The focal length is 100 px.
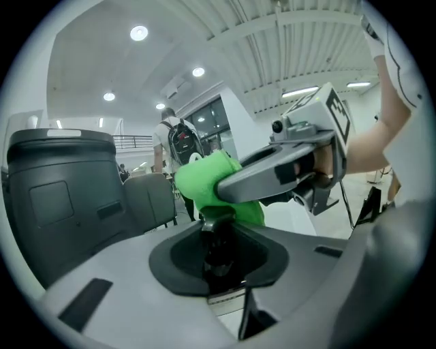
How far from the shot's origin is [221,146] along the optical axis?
5.455m

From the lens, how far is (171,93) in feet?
12.418

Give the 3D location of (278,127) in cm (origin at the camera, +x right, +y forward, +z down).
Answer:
(8.6, 12.3, -5.9)

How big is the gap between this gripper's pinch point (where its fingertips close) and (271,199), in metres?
0.073

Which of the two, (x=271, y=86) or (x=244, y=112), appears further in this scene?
(x=244, y=112)

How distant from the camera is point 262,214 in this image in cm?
10.7

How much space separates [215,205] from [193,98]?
6.139 m

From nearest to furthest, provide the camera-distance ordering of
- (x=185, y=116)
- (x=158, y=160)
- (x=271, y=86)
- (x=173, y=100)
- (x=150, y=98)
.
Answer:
(x=158, y=160)
(x=271, y=86)
(x=150, y=98)
(x=173, y=100)
(x=185, y=116)

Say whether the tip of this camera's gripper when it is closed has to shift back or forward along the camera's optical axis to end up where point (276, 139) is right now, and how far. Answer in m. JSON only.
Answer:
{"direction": "forward", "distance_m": 0.028}

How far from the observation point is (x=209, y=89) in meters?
4.201

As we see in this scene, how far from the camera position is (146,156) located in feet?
16.711

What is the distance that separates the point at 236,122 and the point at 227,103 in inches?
41.40

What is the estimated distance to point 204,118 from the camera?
5.411m

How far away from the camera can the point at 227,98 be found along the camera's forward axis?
14.347 ft

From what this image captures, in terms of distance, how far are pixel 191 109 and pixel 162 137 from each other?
5291mm

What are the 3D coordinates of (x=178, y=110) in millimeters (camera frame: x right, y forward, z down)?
(-2184, 5232, -3432)

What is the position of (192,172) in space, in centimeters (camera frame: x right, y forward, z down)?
(-2.6, 11.0, 0.3)

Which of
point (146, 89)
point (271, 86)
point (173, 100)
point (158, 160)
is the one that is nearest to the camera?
point (158, 160)

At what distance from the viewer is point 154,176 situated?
66.4 centimetres

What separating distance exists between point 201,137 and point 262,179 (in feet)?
20.006

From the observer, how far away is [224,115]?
4913mm

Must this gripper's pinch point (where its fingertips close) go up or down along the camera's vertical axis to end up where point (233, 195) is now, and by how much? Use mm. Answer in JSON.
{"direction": "up", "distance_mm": 30}

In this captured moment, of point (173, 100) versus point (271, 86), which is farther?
point (173, 100)

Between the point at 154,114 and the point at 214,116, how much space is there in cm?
368.2

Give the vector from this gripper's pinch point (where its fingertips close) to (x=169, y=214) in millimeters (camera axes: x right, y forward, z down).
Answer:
(-388, 655, 318)

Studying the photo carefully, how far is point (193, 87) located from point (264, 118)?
11.927ft
